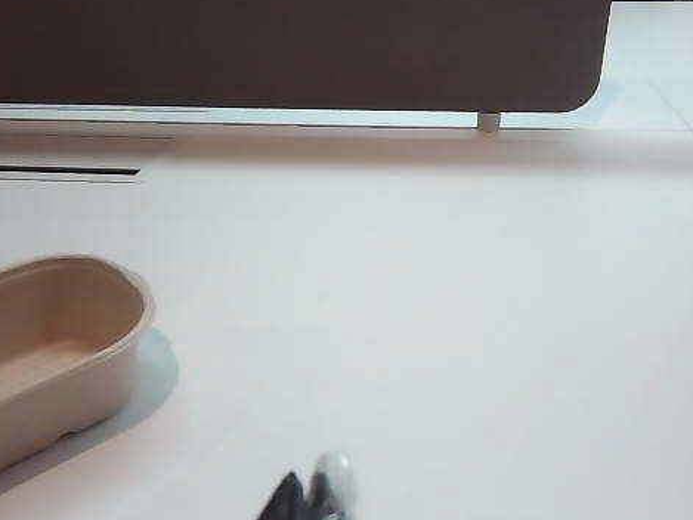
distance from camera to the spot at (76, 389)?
It's 0.313 metres away.
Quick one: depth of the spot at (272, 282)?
The spot at (272, 282) sits about 0.449 metres away.
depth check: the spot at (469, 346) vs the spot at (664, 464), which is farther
The spot at (469, 346) is deeper.
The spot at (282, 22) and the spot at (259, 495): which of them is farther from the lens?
Looks like the spot at (282, 22).
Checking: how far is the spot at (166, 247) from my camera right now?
It's 0.496 metres away.
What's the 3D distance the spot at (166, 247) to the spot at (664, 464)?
Looks like 0.350 metres.
